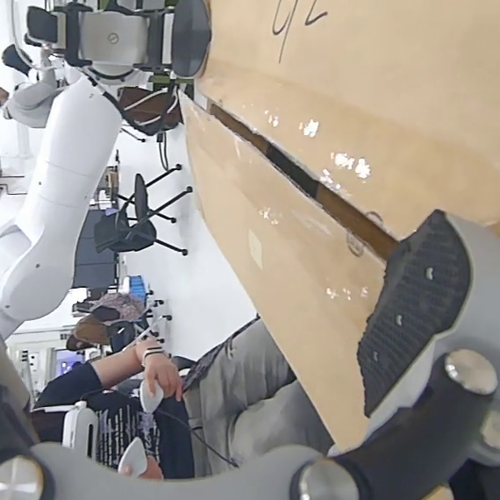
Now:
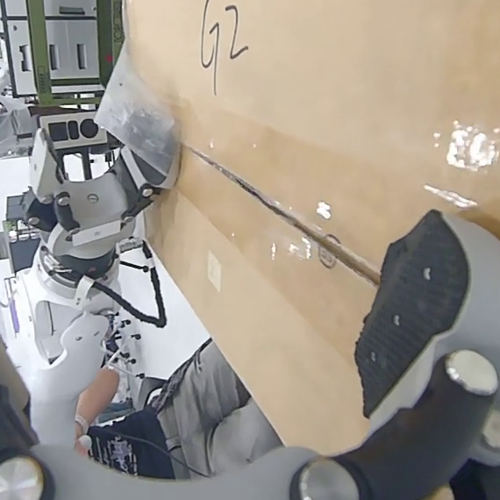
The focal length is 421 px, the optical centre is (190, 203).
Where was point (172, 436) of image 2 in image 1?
[195, 416]
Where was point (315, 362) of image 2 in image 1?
hidden
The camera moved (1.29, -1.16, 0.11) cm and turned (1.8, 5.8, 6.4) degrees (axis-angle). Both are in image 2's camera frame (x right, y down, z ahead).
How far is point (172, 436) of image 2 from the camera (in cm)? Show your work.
Same point in image 1: (195, 416)
Lens distortion: small
Without the rotation = (195, 416) rotated by (-1.8, -5.8, -6.4) degrees = (177, 434)
Shift in x = 177 − 172 = 5 px, too small to triangulate
Depth by eye ≈ 98.6 cm
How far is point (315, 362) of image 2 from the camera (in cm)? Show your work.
Same point in image 1: hidden, so can't triangulate
Depth by eye ≈ 16.9 cm
